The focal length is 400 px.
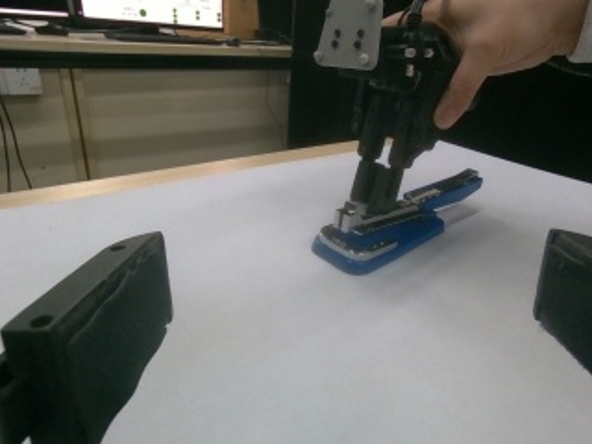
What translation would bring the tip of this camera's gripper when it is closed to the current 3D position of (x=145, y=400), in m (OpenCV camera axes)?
(-0.087, 0.079, 0.083)

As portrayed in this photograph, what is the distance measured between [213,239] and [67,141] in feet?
3.262

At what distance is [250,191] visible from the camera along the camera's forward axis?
431mm

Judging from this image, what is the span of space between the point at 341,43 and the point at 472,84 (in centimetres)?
9.3

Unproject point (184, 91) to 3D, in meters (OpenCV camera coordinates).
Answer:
(-0.341, -0.399, 1.242)

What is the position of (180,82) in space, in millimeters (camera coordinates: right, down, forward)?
(-347, -422, 1226)

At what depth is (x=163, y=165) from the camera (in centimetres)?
129.8

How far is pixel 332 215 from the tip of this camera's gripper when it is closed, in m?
0.282

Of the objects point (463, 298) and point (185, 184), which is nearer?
point (463, 298)

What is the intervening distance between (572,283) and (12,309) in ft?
0.938

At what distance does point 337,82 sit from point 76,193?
0.765 metres

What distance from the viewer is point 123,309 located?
0.241ft

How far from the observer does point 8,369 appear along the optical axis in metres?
0.059

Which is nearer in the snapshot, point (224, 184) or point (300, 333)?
point (300, 333)

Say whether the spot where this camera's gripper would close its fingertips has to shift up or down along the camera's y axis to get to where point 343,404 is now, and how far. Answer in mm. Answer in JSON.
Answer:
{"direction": "down", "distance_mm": 84}

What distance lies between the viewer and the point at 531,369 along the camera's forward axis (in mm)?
227

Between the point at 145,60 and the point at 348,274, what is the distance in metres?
1.038

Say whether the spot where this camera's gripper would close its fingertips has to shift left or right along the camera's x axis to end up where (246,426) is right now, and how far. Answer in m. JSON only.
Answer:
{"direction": "left", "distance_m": 0.037}

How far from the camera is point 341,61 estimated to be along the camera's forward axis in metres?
0.259

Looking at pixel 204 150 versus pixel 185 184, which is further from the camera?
pixel 204 150

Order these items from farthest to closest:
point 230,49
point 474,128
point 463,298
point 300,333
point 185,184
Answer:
point 230,49 → point 474,128 → point 185,184 → point 463,298 → point 300,333

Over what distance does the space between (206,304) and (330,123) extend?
2.848ft

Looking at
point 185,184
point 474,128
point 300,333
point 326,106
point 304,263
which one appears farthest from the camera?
point 326,106

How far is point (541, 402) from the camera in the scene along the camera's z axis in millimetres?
206

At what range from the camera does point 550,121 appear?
0.708 metres

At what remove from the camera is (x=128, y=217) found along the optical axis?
360 mm

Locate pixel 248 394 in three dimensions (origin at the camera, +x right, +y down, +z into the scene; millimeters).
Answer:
(-23, 87, 203)
